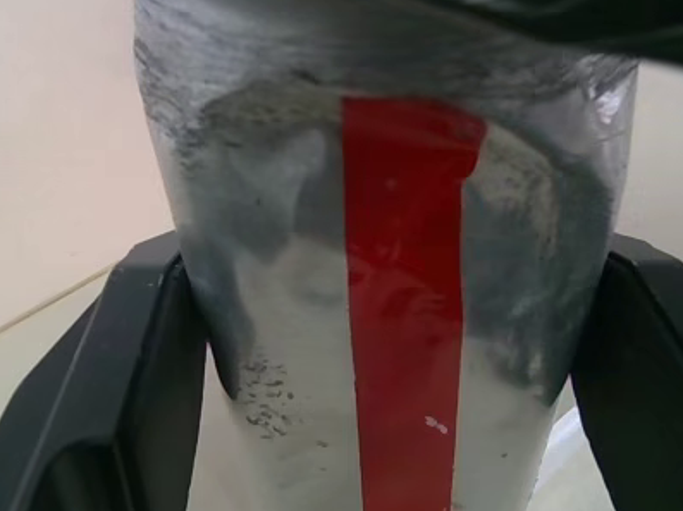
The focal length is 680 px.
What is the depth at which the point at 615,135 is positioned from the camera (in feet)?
0.207

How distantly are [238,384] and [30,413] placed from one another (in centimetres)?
2.8

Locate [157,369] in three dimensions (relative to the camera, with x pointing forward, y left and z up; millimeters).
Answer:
(69, 19, -12)

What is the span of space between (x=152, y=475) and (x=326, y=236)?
0.029 metres

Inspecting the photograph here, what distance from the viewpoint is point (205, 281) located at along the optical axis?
0.247 feet

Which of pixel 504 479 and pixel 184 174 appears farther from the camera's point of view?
pixel 504 479

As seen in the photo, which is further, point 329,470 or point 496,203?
point 329,470

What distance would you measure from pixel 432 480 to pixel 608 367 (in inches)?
1.00

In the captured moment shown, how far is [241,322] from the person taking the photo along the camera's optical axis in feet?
0.247

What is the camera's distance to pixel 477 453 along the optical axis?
85 mm

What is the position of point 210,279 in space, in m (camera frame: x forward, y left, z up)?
(0.075, 0.014, -0.003)

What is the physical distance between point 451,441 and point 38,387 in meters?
0.046

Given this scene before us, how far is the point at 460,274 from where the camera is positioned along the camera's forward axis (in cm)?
6.5

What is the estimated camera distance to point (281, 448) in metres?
0.087

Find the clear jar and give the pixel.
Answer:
(279, 360)

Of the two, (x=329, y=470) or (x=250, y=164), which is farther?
(x=329, y=470)

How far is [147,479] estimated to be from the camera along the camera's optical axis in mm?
66

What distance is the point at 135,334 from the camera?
70 millimetres
